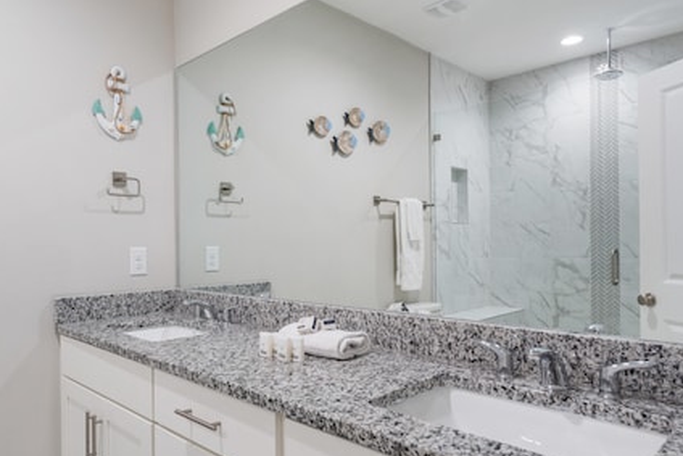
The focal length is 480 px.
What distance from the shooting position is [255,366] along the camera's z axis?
1182 mm

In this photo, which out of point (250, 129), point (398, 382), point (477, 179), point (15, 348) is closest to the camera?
point (398, 382)

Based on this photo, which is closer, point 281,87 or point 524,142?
point 524,142

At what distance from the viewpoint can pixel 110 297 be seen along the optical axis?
1.91m

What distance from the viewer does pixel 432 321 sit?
133 centimetres

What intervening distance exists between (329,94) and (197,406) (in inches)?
47.2

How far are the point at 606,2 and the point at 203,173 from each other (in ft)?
5.19

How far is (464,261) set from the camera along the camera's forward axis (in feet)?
4.55

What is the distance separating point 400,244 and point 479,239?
284mm

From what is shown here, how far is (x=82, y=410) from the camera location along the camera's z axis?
5.28 ft

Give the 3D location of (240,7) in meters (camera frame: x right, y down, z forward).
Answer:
(-0.40, -0.87, 1.90)

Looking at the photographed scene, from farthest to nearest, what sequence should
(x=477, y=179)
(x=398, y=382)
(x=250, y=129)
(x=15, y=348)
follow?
(x=250, y=129), (x=15, y=348), (x=477, y=179), (x=398, y=382)

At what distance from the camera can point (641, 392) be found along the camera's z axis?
1.00m

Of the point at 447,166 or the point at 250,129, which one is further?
the point at 250,129

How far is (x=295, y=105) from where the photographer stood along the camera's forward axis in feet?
6.28

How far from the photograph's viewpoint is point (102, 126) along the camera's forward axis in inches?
75.5

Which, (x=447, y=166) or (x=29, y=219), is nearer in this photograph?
(x=447, y=166)

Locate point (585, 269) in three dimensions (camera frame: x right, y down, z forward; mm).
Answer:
(536, 95, 1138)

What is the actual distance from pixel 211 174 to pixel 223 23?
631mm

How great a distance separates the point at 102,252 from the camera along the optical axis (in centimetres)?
191

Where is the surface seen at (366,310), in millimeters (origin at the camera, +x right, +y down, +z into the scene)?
(72, 257, 1517)

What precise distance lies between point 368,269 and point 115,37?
146 cm

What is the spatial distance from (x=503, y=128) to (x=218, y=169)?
1.27 metres
